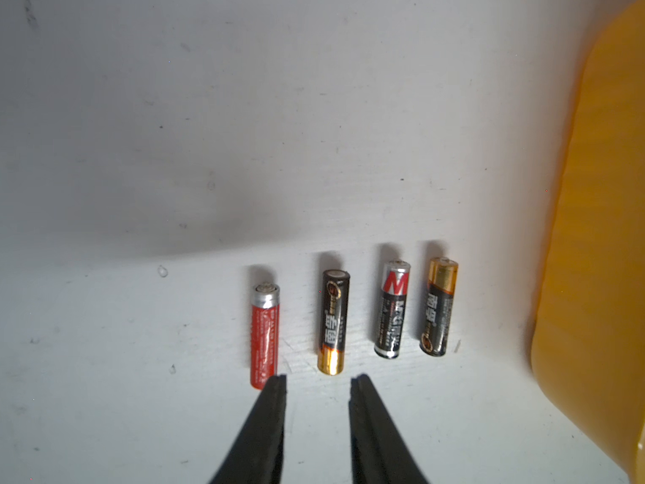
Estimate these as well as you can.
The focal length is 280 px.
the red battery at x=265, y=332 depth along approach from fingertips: 3.8 centimeters
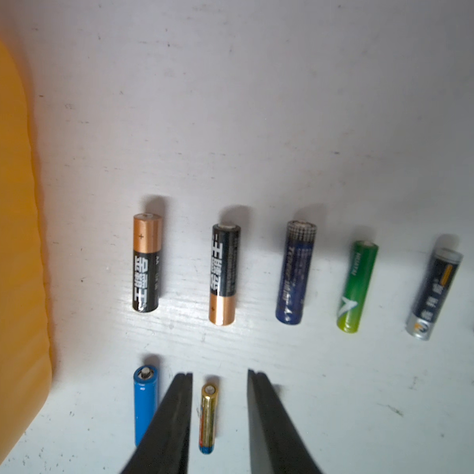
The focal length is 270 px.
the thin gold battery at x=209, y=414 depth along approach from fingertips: 3.3 centimeters
